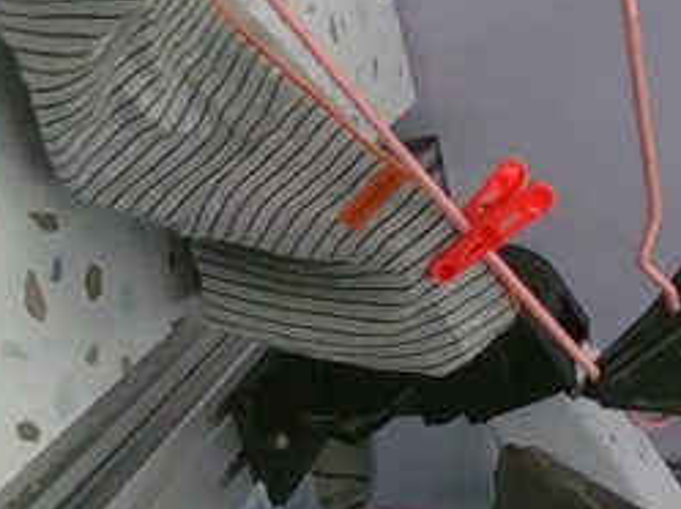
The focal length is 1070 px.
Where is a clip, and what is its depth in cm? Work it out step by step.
Pixel: (512, 203)
Opposite edges: (434, 278), (528, 183)
Span in pixels = √((528 − 434)² + (278 − 183)²) = 134 px
True span ≈ 4.4 cm
Distance from the camera = focal length × true span ÷ span in pixels = 1070 × 4.4 ÷ 134 = 35.1 cm
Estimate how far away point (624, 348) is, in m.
0.407
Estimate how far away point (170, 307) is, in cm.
50.7
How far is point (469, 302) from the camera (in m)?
0.375
